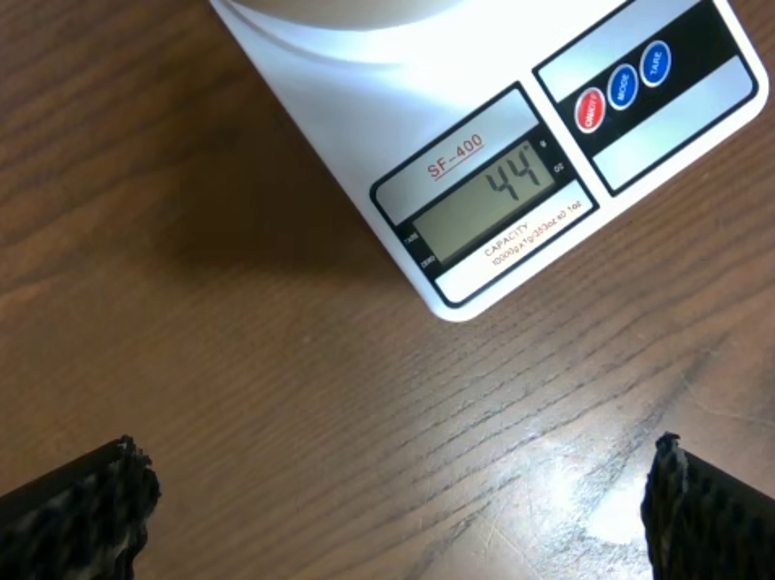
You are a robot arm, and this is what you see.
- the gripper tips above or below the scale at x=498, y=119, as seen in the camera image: below
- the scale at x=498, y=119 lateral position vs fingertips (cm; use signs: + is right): 4
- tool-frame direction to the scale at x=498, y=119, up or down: up
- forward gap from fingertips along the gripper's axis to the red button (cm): 13
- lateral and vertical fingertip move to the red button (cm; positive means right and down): 7, -5
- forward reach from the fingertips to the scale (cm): 13
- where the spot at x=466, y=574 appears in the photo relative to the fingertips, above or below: below
